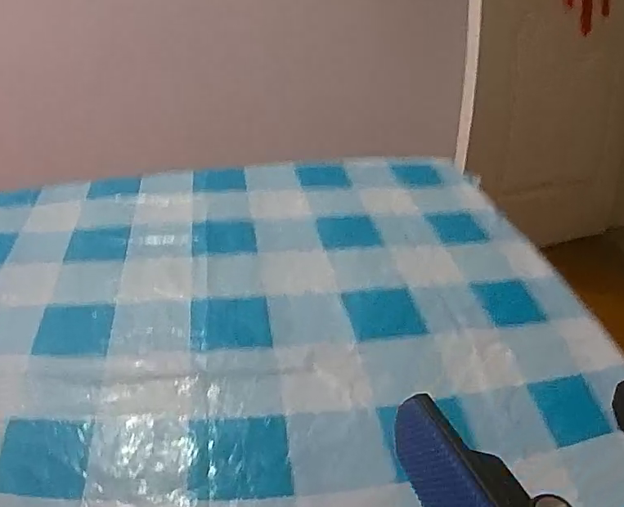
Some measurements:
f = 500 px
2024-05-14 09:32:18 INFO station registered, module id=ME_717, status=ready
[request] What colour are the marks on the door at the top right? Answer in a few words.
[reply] Red.
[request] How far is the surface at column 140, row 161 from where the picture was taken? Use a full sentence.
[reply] The photo places the surface at column 140, row 161 at a depth of 154.4 cm.
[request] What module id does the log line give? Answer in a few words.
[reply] ME_717
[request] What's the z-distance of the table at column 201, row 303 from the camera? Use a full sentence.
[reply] The camera's distance to the table at column 201, row 303 comes out to 36.5 cm.
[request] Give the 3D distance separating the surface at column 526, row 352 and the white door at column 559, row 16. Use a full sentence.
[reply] Taking depth into account, the surface at column 526, row 352 and the white door at column 559, row 16 are 112.7 cm apart.
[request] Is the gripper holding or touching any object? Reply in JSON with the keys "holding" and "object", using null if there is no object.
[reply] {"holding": false, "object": null}
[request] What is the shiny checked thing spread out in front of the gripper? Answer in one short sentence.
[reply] It is a tablecloth.
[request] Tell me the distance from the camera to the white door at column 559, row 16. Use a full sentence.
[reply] Looking through the camera, the white door at column 559, row 16 is about 109.4 cm away.
